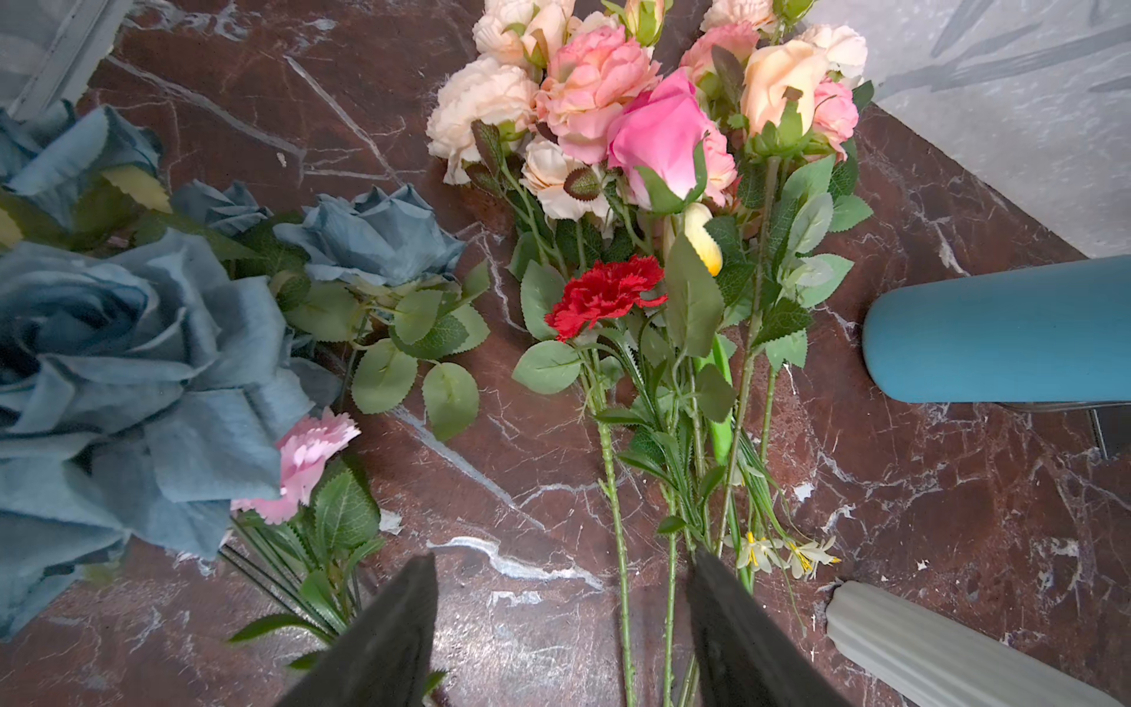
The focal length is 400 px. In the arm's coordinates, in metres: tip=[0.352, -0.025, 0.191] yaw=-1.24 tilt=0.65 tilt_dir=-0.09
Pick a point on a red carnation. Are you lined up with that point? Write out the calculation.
Red carnation: pixel (602, 293)
Going straight down, the gripper lands at: (484, 462)
Error right in the picture ≈ 0.052 m
Error up in the picture ≈ 0.092 m
Picture right, in the arm's axes = (cos(yaw), sin(yaw)) = (cos(-1.24), sin(-1.24)) = (0.325, -0.946)
Picture up, in the arm's axes = (-sin(yaw), cos(yaw)) = (0.946, 0.325)
Move = error right × picture right + error up × picture up = 0.052 × (0.325, -0.946) + 0.092 × (0.946, 0.325) = (0.104, -0.019) m
New position = tip + move = (0.352, -0.025) + (0.104, -0.019) = (0.456, -0.044) m
Distance to move = √(0.104² + (-0.019)²) = 0.106 m
Lined up (within 0.02 m)? 0.106 ≥ 0.02, so no
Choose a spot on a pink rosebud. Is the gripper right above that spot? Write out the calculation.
Pink rosebud: pixel (316, 438)
Going straight down, the gripper lands at: (484, 462)
Error right in the picture ≈ -0.079 m
Error up in the picture ≈ 0.025 m
Picture right, in the arm's axes = (cos(yaw), sin(yaw)) = (cos(-1.24), sin(-1.24)) = (0.325, -0.946)
Picture up, in the arm's axes = (-sin(yaw), cos(yaw)) = (0.946, 0.325)
Move = error right × picture right + error up × picture up = -0.079 × (0.325, -0.946) + 0.025 × (0.946, 0.325) = (-0.002, 0.083) m
New position = tip + move = (0.352, -0.025) + (-0.002, 0.083) = (0.350, 0.058) m
Distance to move = √((-0.002)² + 0.083²) = 0.083 m
Lined up (within 0.02 m)? 0.083 ≥ 0.02, so no
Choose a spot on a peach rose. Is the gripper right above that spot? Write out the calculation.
Peach rose: pixel (791, 65)
Going straight down, the gripper lands at: (484, 462)
Error right in the picture ≈ 0.160 m
Error up in the picture ≈ 0.219 m
Picture right, in the arm's axes = (cos(yaw), sin(yaw)) = (cos(-1.24), sin(-1.24)) = (0.325, -0.946)
Picture up, in the arm's axes = (-sin(yaw), cos(yaw)) = (0.946, 0.325)
Move = error right × picture right + error up × picture up = 0.160 × (0.325, -0.946) + 0.219 × (0.946, 0.325) = (0.259, -0.080) m
New position = tip + move = (0.352, -0.025) + (0.259, -0.080) = (0.611, -0.105) m
Distance to move = √(0.259² + (-0.080)²) = 0.271 m
Lined up (within 0.02 m)? 0.271 ≥ 0.02, so no
